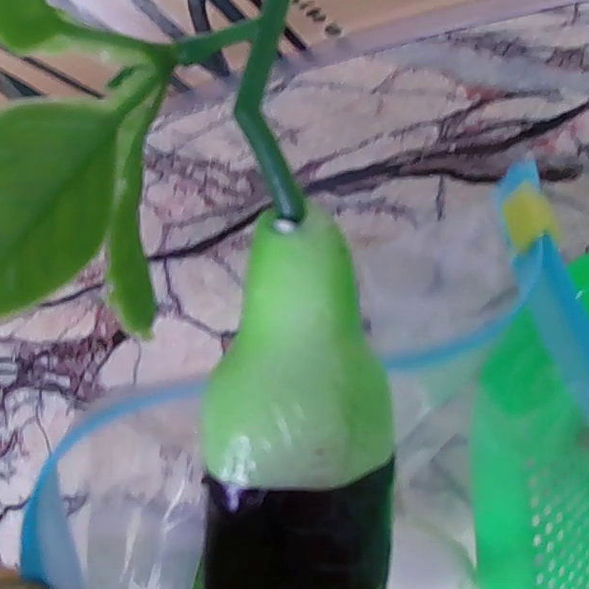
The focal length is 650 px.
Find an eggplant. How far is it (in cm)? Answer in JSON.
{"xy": [298, 407], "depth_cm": 8.0}
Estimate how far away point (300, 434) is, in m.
0.079
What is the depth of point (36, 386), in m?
0.500
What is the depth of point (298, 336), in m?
0.084
